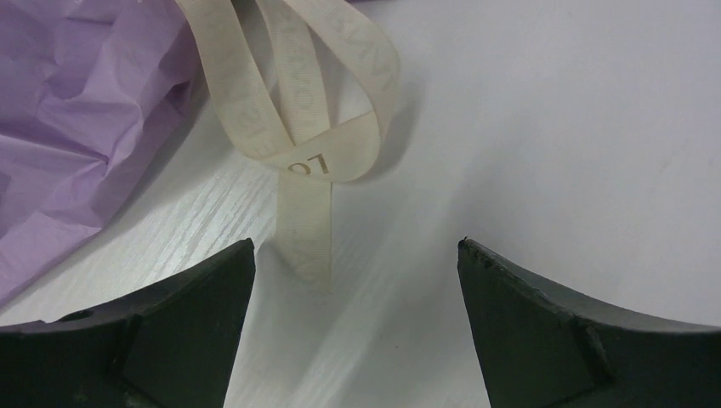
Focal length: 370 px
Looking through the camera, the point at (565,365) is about 2.8 inches away.
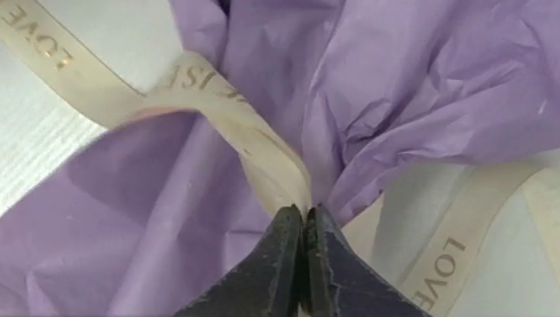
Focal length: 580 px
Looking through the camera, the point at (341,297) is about 3.4 inches away.
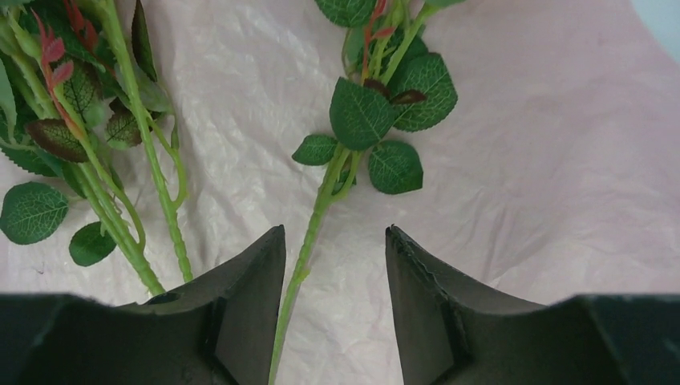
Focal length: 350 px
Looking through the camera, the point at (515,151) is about 8.3 inches away.
